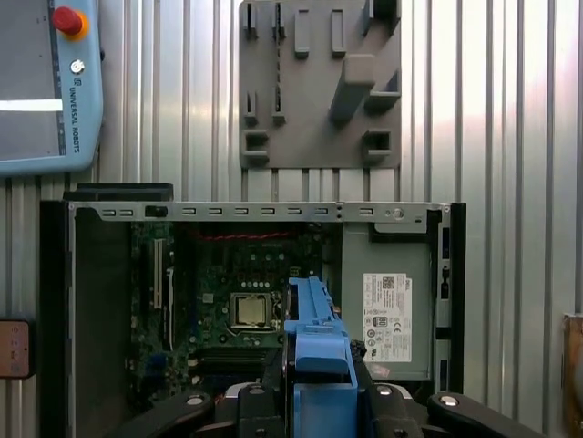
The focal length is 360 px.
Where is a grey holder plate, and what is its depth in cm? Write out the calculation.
Position in the image: (321, 96)
Opposite edges: (240, 84), (399, 84)
Apparent span = 399 − 240 = 159 px
Real span ≈ 19.9 cm
Depth = focal length × real span / apparent span = 360 × 19.9 / 159 = 45.1 cm
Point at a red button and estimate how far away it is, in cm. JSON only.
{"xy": [67, 20], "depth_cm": 41.5}
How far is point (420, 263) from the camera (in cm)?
31.2
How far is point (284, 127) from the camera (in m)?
0.462
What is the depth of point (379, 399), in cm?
10.5
